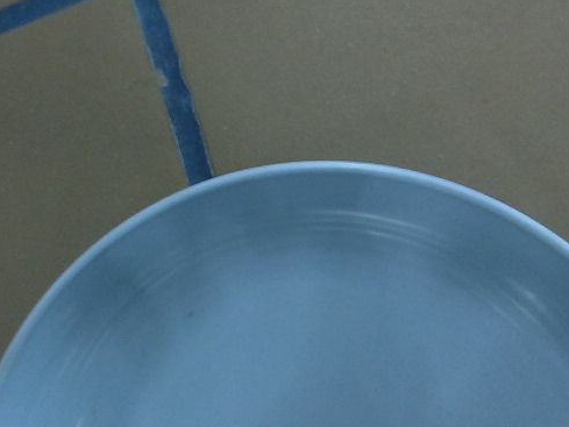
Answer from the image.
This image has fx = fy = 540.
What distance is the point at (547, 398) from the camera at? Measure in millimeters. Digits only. 152
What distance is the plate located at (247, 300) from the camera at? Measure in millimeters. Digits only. 167
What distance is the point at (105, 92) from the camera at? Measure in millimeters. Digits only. 189
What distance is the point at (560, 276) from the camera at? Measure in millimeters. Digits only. 145
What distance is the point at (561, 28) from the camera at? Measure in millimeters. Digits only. 174
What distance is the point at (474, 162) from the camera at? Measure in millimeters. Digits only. 171
